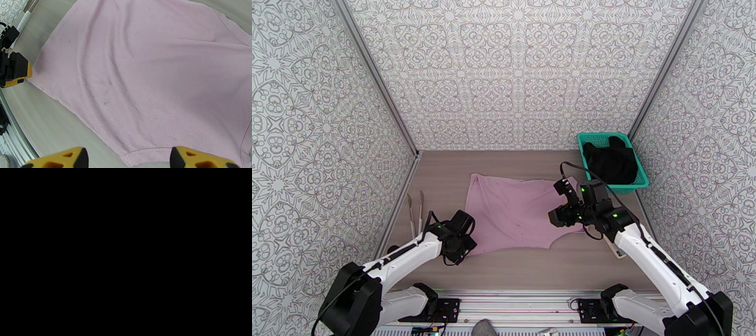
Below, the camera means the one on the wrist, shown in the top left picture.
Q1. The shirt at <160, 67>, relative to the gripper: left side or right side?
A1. Right.

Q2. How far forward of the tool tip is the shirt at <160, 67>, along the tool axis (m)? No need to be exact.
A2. 0.21 meters.

